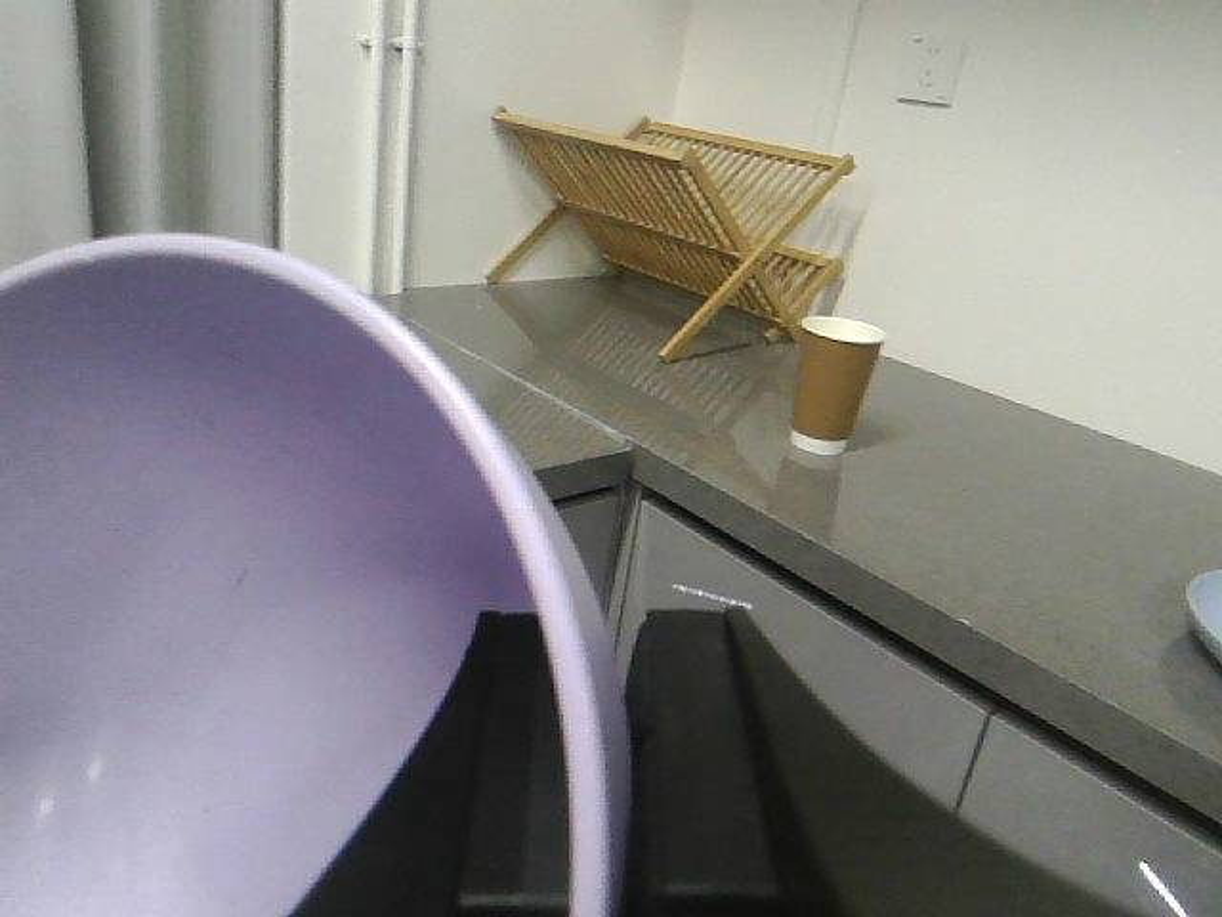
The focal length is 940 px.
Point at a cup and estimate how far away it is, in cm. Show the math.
Pixel: (842, 348)
Endpoints: (803, 447), (845, 320)
Span in pixels = √((845 - 803)² + (447 - 320)²) = 134 px
Physical span ≈ 14.8 cm
Depth = focal length × physical span / span in pixels = 940 × 14.8 / 134 = 103.8 cm
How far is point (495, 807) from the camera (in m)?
0.081
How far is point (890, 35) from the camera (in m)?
1.377
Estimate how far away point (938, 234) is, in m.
1.364
